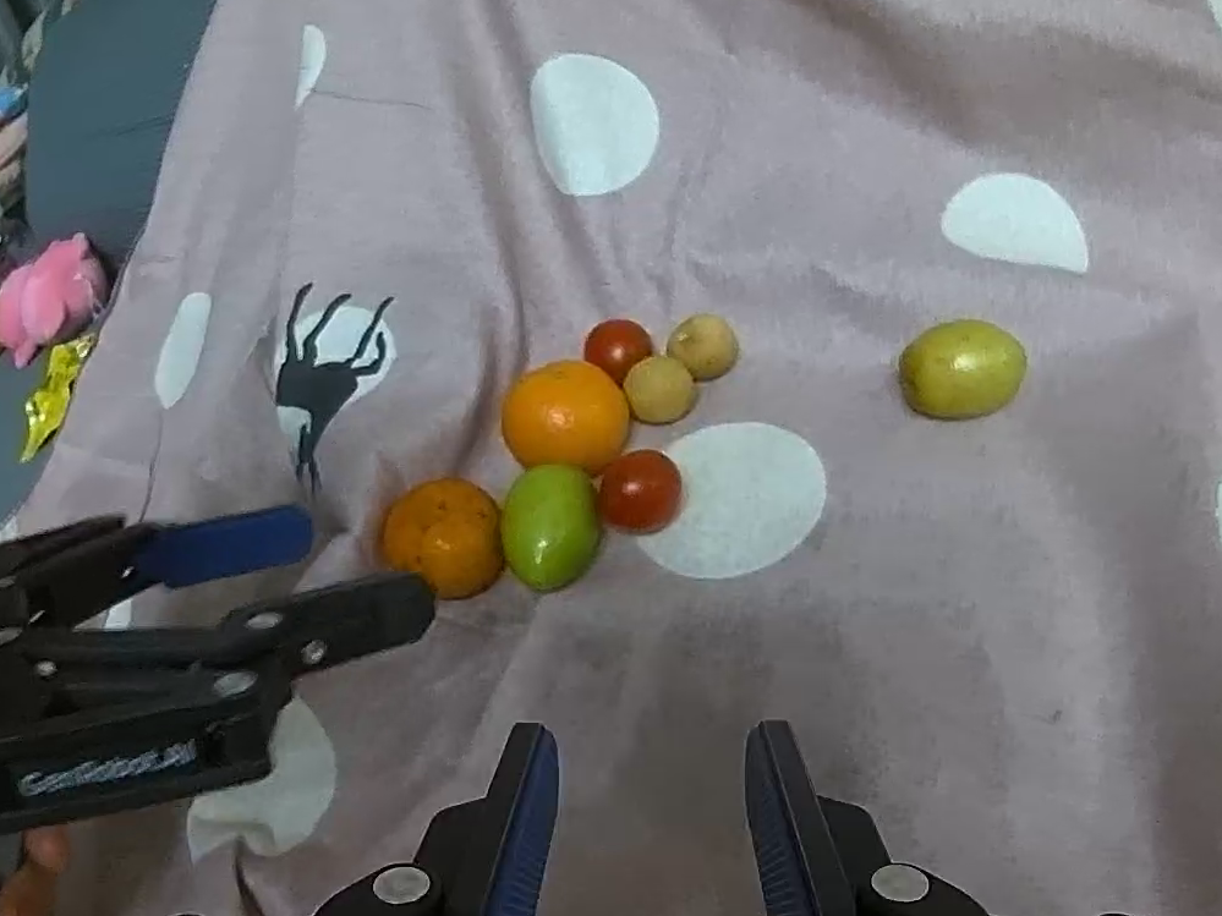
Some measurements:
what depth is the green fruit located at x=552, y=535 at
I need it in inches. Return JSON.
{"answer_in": 9.2}

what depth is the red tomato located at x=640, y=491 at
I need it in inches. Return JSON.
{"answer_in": 9.5}

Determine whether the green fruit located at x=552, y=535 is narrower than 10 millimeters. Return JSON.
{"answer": false}

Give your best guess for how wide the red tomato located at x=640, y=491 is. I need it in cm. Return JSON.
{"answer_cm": 2.7}

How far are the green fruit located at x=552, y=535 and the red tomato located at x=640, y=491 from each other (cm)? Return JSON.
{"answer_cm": 3.2}

